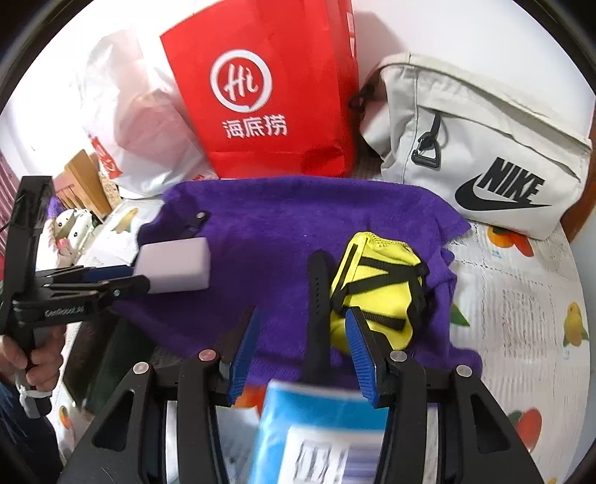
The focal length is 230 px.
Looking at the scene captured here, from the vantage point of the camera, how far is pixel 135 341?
0.16 metres

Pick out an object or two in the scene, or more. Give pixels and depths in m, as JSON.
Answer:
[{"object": "grey nike pouch", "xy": [484, 149], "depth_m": 0.161}]

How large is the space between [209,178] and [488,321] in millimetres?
442

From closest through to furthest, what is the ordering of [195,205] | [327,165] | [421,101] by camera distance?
[421,101] → [327,165] → [195,205]

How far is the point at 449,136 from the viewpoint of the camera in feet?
0.59

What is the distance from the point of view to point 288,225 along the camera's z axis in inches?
10.30

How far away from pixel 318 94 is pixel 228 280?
219 millimetres

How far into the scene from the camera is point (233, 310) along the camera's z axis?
0.676 feet

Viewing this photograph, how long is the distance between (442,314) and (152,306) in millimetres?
284

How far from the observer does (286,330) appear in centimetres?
18.8

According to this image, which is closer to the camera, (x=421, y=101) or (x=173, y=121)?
(x=421, y=101)

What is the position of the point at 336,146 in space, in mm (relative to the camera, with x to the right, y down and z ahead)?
(40, -126, 248)

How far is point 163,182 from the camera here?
0.32 meters

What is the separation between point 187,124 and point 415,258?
0.40 metres

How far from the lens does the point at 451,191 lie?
0.21 meters

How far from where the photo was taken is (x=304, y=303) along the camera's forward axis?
0.659 feet

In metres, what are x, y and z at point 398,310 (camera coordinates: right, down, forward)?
(0.070, 0.042, 0.154)
